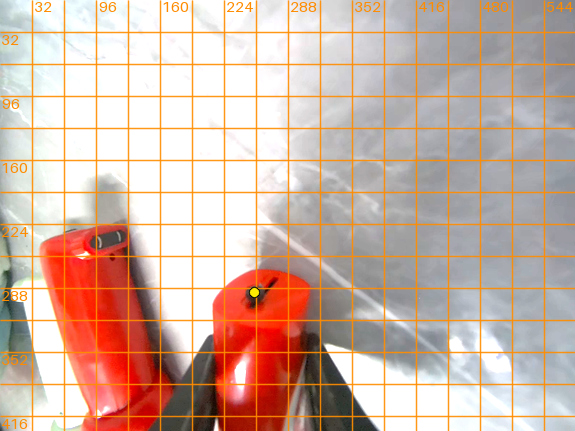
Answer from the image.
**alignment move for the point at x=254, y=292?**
1 mm left, 31 mm up

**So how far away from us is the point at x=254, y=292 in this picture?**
Approx. 78 mm

